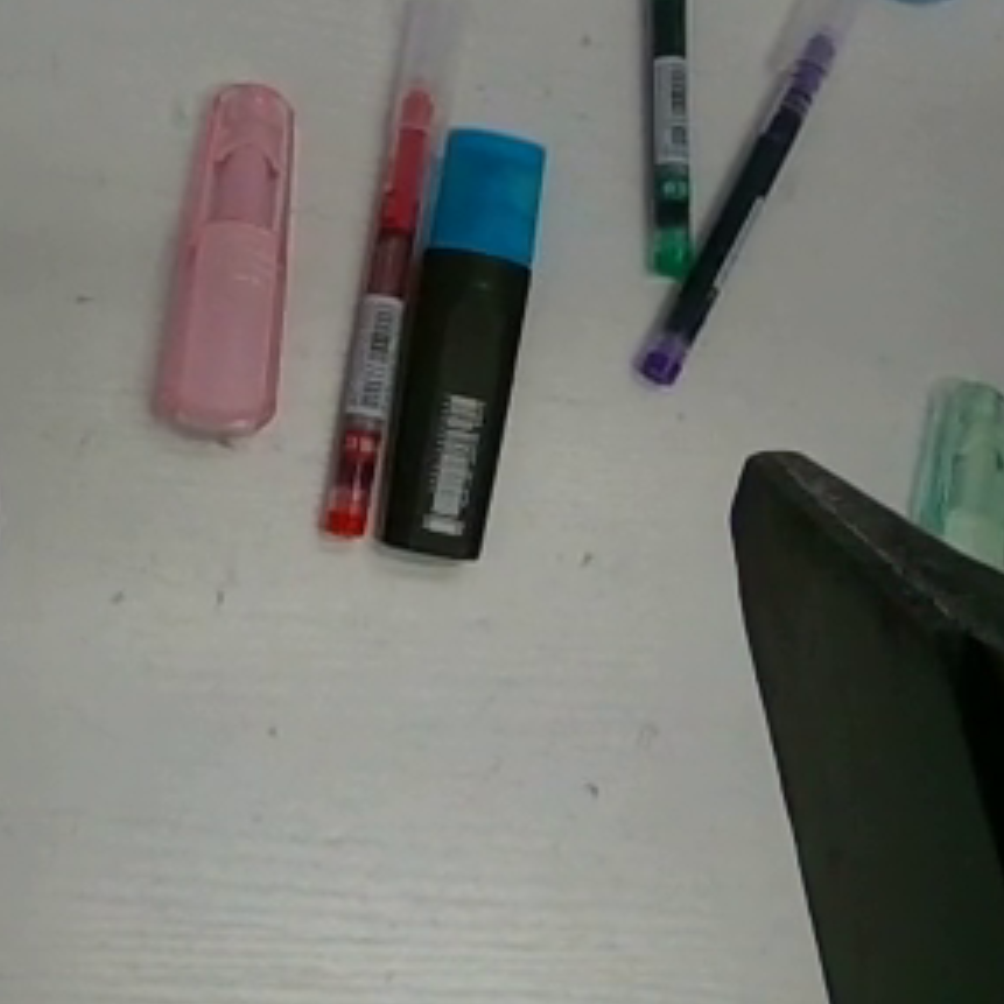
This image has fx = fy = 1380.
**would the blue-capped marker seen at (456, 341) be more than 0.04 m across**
no

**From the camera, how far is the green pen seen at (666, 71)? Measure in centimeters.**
That's 36.6 cm.

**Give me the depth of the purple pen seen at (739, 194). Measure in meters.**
About 0.367 m from the camera.

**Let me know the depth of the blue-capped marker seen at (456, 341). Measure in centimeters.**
32.7 cm, roughly.

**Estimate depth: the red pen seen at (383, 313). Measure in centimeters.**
Estimated at 33.1 cm.

